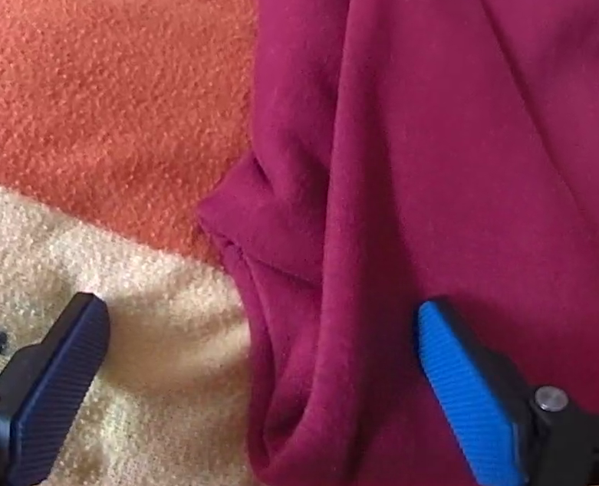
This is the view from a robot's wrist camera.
I need to know: is the surface at column 521, row 132 nearer the camera than the surface at column 469, row 342 is? Yes or no?
=> No
Am I right that the surface at column 27, row 443 is closer to the camera than the maroon fleece garment at column 510, row 127, or not? Yes or no? Write "not visible" for anything that's not in the picture.
=> Yes
